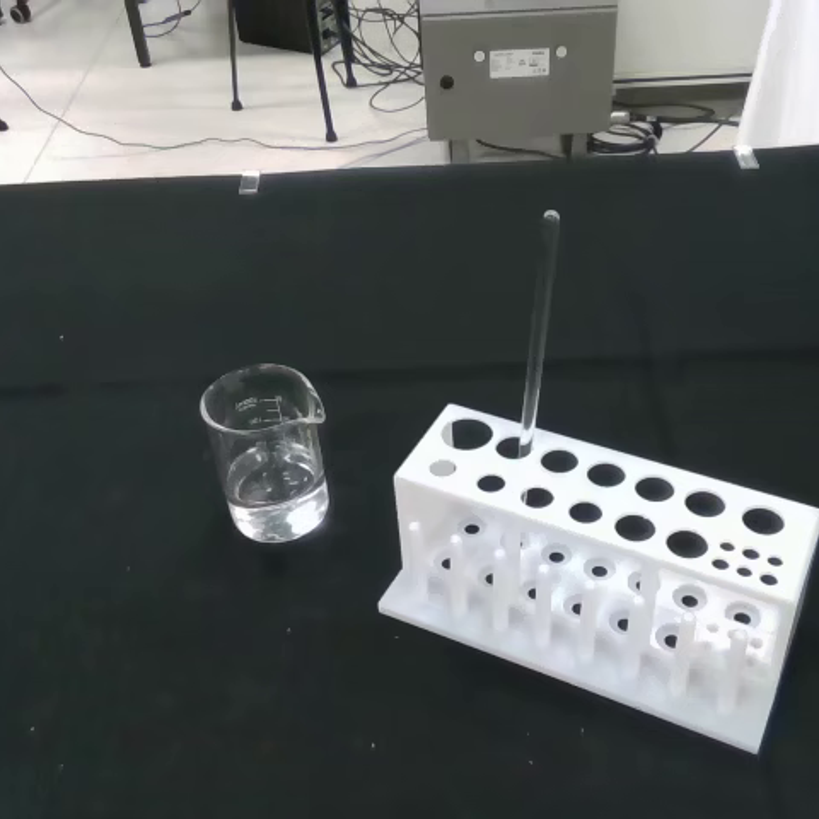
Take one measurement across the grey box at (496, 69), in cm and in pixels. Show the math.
Real size ≈ 43.7 cm
Edges: (425, 69), (613, 69)
Size in the image = 613 - 425 = 188 px
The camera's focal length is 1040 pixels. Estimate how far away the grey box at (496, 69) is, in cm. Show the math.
Distance from the camera = focal length · real size / size in the image = 1040 · 43.7 / 188 = 241.7 cm
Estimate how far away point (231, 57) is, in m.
2.96
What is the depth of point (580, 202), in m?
1.00
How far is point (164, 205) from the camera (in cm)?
101.5
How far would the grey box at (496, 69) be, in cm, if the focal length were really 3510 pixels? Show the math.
Distance from the camera = focal length · real size / size in the image = 3510 · 43.7 / 188 = 815.9 cm
